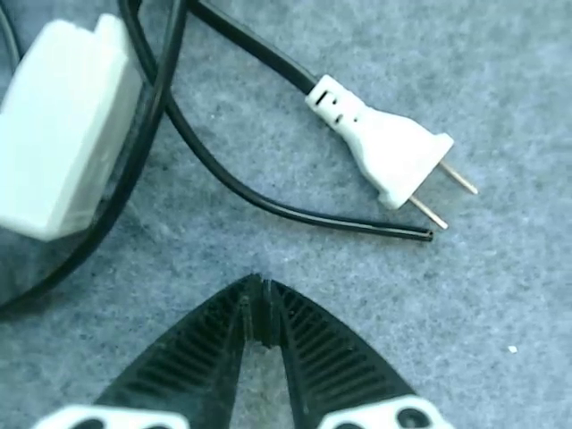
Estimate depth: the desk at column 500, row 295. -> 5.2 inches
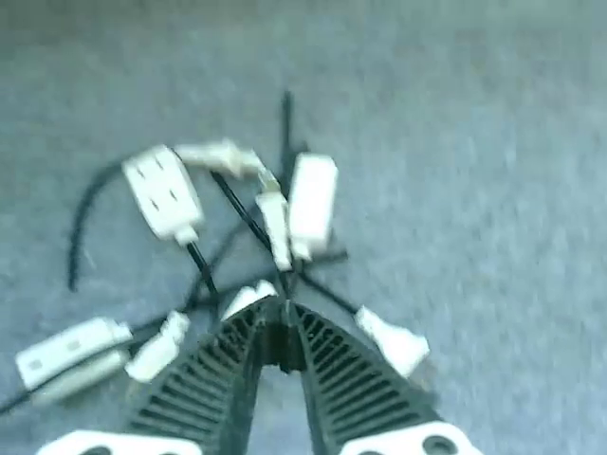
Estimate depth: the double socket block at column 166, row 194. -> 10.0 inches
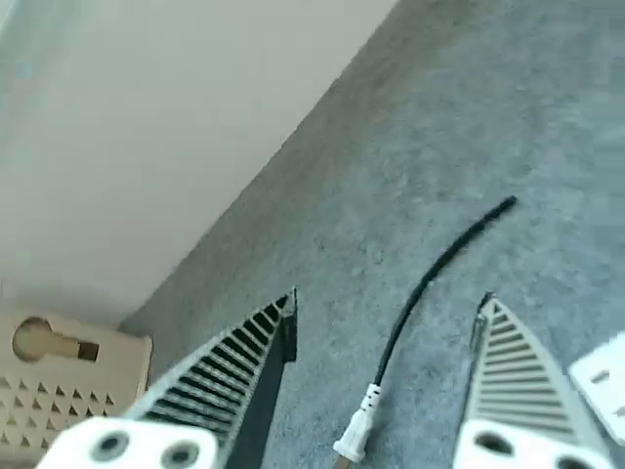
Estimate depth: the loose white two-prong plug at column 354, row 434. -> 9.2 inches
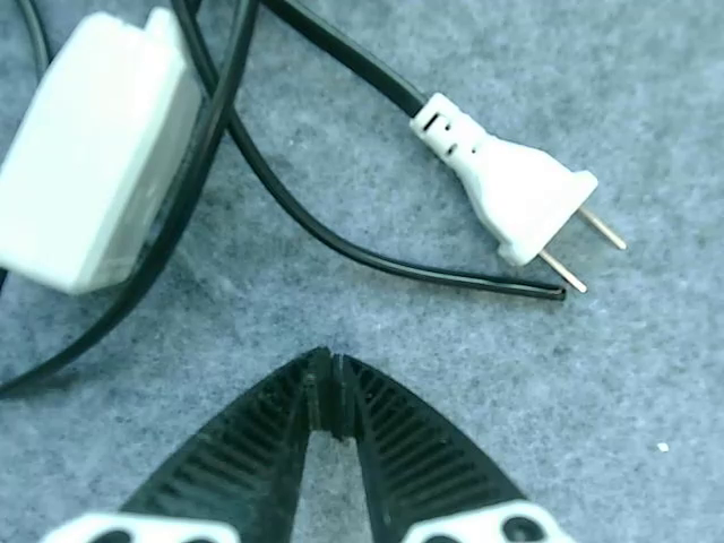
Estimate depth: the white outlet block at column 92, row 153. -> 3.8 inches
